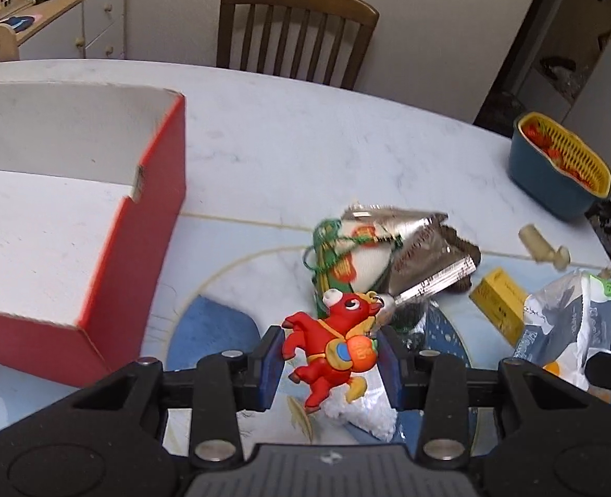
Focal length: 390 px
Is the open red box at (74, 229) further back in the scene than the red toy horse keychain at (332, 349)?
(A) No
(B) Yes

(B) Yes

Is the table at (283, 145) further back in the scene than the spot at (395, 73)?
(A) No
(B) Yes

(A) No

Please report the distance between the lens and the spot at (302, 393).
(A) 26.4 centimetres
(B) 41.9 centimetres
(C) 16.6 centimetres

(A) 26.4 centimetres

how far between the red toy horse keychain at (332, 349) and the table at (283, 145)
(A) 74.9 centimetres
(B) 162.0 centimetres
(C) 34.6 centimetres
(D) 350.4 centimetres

(C) 34.6 centimetres

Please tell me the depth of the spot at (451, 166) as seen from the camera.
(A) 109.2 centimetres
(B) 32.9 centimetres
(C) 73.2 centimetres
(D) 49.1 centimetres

(D) 49.1 centimetres

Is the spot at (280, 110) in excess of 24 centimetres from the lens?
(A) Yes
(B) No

(A) Yes

